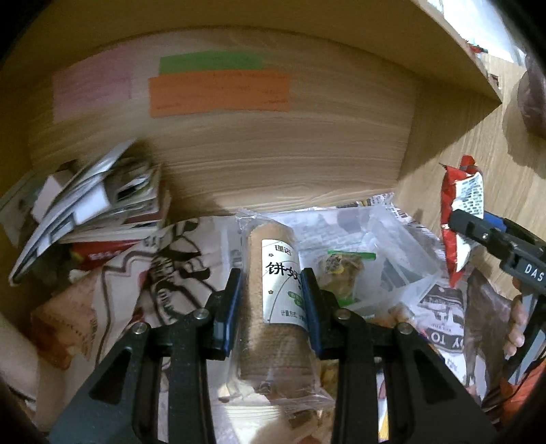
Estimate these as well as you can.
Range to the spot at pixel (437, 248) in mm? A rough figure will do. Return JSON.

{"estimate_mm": 348}

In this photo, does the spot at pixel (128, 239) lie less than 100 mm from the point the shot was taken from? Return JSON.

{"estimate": false}

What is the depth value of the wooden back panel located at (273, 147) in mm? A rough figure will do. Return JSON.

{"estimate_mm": 326}

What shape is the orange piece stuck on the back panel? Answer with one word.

Rectangular

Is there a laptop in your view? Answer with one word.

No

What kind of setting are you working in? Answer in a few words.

A wooden shelf or cubby

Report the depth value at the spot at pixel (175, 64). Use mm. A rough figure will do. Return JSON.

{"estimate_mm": 201}

